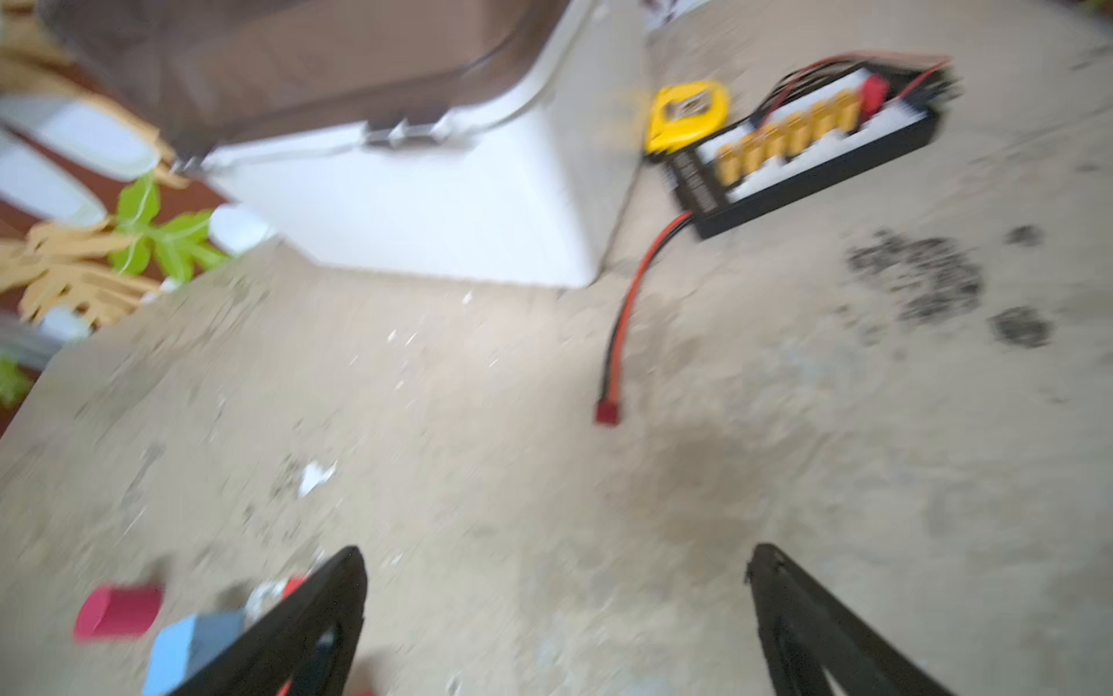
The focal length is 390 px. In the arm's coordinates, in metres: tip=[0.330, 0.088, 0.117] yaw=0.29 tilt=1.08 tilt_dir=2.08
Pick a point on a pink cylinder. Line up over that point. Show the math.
Pink cylinder: pixel (117, 612)
Where the gripper would land: (640, 589)
Offset right in the picture ≈ -0.344 m
Offset up in the picture ≈ -0.006 m
Picture right, in the arm's axes = (cos(yaw), sin(yaw)) = (cos(0.29), sin(0.29)) = (0.958, 0.286)
Picture up, in the arm's axes = (-sin(yaw), cos(yaw)) = (-0.286, 0.958)
Move = offset right × picture right + offset up × picture up = -0.344 × (0.958, 0.286) + (-0.006) × (-0.286, 0.958) = (-0.328, -0.104) m
Target = tip + move = (0.330, 0.088) + (-0.328, -0.104) = (0.002, -0.016) m
Length of the move = √((-0.328)² + (-0.104)²) = 0.344 m
Lined up before the move (within 0.02 m)? 0.344 ≥ 0.02, so no
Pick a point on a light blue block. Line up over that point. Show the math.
Light blue block: pixel (191, 641)
Where the gripper would land: (640, 589)
Offset right in the picture ≈ -0.252 m
Offset up in the picture ≈ -0.020 m
Picture right, in the arm's axes = (cos(yaw), sin(yaw)) = (cos(0.29), sin(0.29)) = (0.958, 0.286)
Picture up, in the arm's axes = (-sin(yaw), cos(yaw)) = (-0.286, 0.958)
Move = offset right × picture right + offset up × picture up = -0.252 × (0.958, 0.286) + (-0.020) × (-0.286, 0.958) = (-0.236, -0.091) m
Target = tip + move = (0.330, 0.088) + (-0.236, -0.091) = (0.094, -0.003) m
Length of the move = √((-0.236)² + (-0.091)²) = 0.253 m
Lined up before the move (within 0.02 m)? 0.253 ≥ 0.02, so no
